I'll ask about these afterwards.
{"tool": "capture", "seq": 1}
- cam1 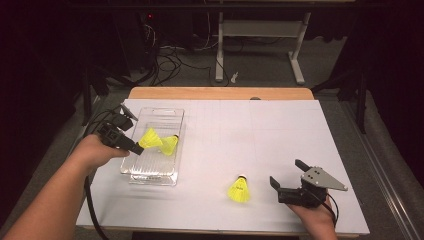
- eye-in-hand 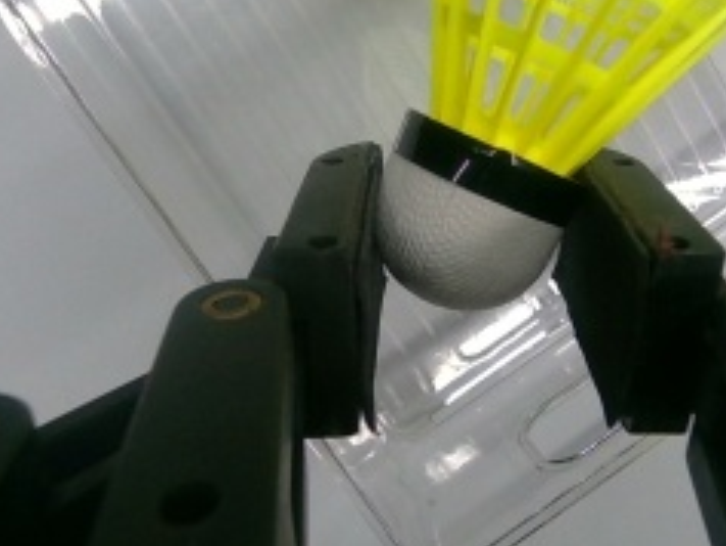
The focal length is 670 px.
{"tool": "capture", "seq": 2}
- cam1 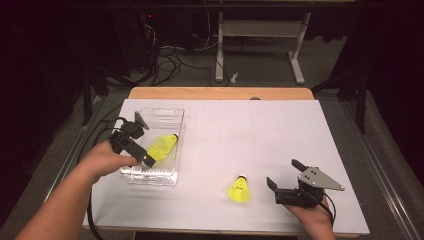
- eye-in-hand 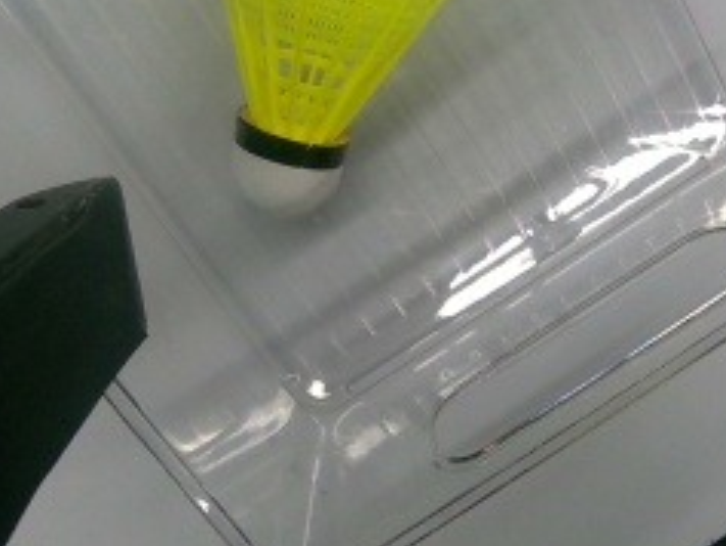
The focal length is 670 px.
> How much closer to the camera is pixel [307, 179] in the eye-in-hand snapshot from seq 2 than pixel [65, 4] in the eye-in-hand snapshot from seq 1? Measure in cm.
3.6 cm.
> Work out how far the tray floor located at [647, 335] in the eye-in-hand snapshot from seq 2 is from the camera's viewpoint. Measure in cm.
Approx. 19.8 cm.
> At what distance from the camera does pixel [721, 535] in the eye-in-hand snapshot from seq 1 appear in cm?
Approx. 7.1 cm.
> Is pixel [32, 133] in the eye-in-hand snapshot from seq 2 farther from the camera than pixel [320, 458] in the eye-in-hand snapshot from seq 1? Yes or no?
No.
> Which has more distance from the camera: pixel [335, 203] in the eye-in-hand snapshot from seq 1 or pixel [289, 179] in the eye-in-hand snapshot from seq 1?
Pixel [289, 179] in the eye-in-hand snapshot from seq 1.
